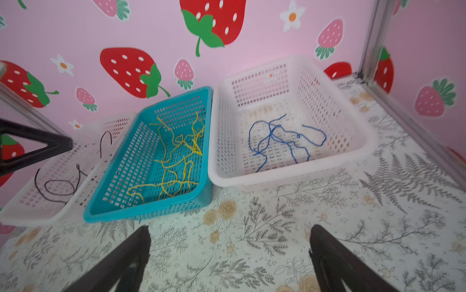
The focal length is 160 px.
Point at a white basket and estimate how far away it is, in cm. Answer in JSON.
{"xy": [287, 86], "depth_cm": 49.2}
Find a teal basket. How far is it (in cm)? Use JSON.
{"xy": [133, 168], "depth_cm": 44.2}
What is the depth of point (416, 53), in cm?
34.8
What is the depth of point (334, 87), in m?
0.31
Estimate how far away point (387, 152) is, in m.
0.31
